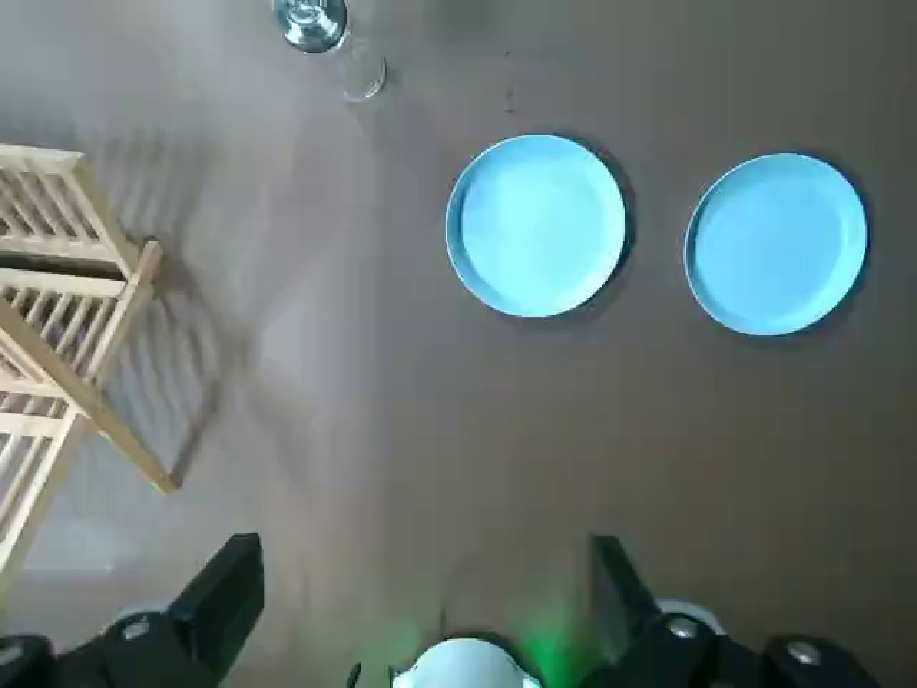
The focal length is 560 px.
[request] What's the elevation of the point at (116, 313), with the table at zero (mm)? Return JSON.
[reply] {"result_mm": 72}
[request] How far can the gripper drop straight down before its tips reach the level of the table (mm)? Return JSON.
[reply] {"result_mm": 467}
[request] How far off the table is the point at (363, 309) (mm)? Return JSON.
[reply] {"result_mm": 0}
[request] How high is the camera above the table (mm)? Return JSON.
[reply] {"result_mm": 608}
